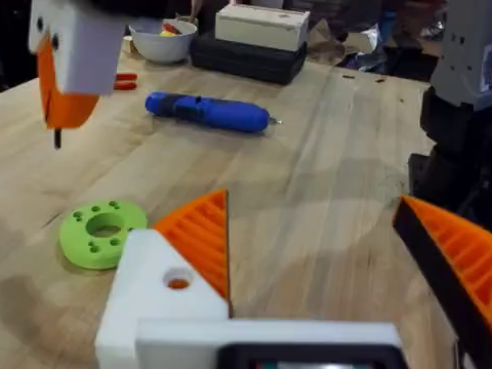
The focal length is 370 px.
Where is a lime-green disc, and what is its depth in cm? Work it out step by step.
Position in the image: (96, 227)
Endpoints: (74, 263), (122, 200)
Size in the image = sqrt((122 - 74)^2 + (263 - 200)^2) = 79 px
Real size ≈ 8.5 cm
Distance from the camera = focal length * real size / size in the image = 370 * 8.5 / 79 = 39.8 cm
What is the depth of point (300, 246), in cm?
40.5
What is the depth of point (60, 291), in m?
0.337
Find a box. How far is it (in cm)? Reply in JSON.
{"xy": [255, 26], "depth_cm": 79.1}
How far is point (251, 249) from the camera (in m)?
0.397
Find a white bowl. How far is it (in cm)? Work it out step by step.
Position in the image: (162, 49)
Endpoints: (135, 46), (193, 37)
Size in the image = sqrt((193 - 135)^2 + (46 - 37)^2) = 59 px
Real size ≈ 12.8 cm
Distance from the camera = focal length * real size / size in the image = 370 * 12.8 / 59 = 80.3 cm
